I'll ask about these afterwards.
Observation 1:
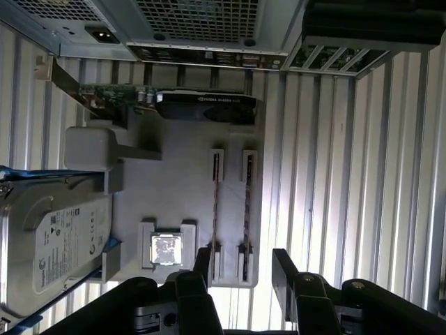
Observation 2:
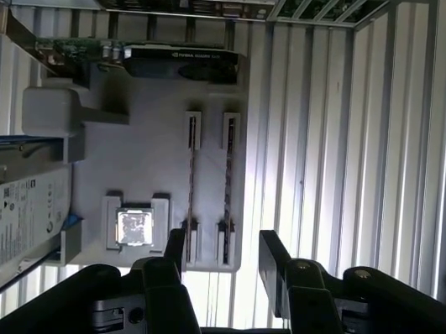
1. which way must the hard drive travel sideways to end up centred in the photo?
right
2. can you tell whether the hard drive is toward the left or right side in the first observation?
left
